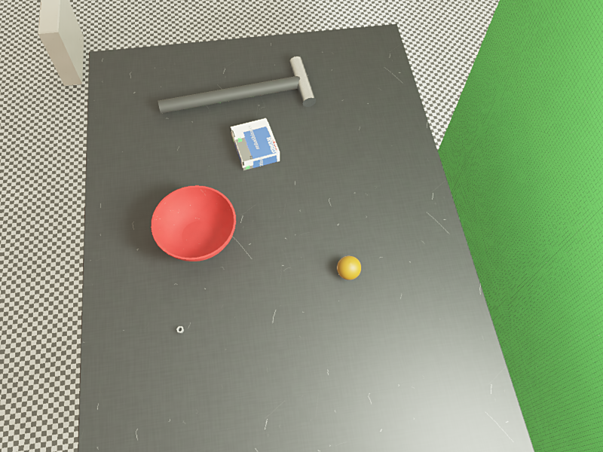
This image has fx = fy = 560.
viewer distance to the bowl @ (194, 223) (metres)	0.985
the ball @ (349, 267) depth (from camera) (metres)	0.916
spatial distance the point at (228, 429) to the point at (200, 224) (metres)	0.346
